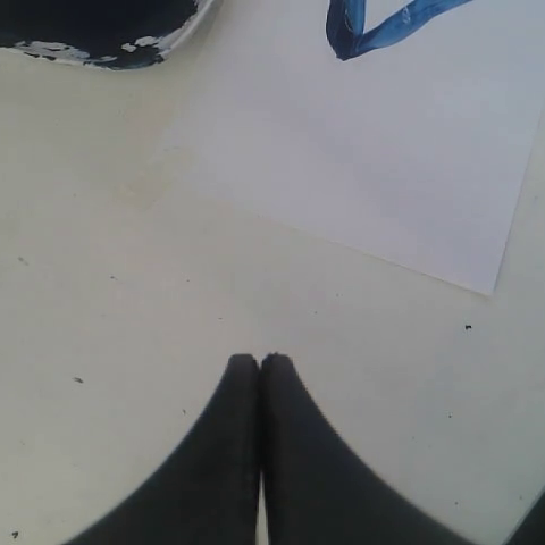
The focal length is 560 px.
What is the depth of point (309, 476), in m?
0.073
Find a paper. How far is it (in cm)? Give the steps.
Position in the image: (372, 124)
Opposite edges: (203, 58), (531, 148)
Span in pixels = sqrt((531 - 203)**2 + (148 - 58)**2) = 340 px
Physical span ~ 20.6 cm
Distance = focal length * physical span / span in pixels = 560 * 20.6 / 340 = 33.9 cm
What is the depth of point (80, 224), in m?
0.331
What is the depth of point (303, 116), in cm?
34.3
